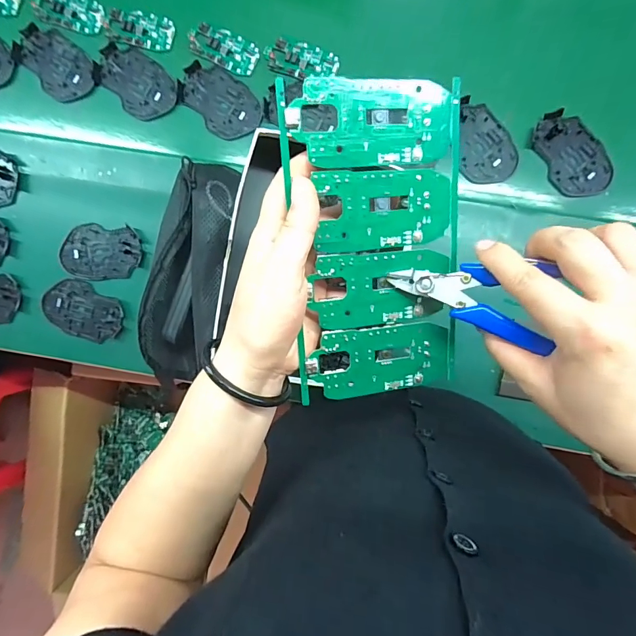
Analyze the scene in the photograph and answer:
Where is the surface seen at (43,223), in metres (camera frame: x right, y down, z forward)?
(-0.385, -0.132, 0.569)

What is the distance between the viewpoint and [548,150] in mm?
510

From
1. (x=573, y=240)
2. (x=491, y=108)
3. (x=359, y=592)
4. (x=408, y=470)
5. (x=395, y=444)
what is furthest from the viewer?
(x=491, y=108)

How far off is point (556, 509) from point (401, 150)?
227 mm

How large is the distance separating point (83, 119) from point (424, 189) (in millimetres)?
528

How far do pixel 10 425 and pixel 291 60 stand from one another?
4.821 feet

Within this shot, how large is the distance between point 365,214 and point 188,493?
20.8cm

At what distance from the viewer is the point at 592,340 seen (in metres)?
0.179

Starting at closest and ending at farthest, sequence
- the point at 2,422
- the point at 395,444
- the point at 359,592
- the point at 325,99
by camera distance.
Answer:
the point at 359,592, the point at 325,99, the point at 395,444, the point at 2,422

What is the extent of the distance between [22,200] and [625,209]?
0.798 meters

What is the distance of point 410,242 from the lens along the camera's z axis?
25.5 centimetres

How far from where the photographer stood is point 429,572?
17.5 cm

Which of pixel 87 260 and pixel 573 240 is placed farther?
pixel 87 260

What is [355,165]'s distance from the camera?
0.238 m

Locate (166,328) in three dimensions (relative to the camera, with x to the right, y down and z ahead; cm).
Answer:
(-18.1, 1.2, 48.6)

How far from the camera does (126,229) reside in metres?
0.552

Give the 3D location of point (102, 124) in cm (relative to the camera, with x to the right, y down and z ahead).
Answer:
(-29.3, -26.4, 55.3)

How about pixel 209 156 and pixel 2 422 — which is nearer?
pixel 209 156

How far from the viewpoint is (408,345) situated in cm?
27.2

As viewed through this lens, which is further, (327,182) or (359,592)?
(327,182)

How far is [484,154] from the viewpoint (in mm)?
519

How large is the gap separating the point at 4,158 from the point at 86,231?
146 mm

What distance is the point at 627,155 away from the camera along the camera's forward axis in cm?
50.8
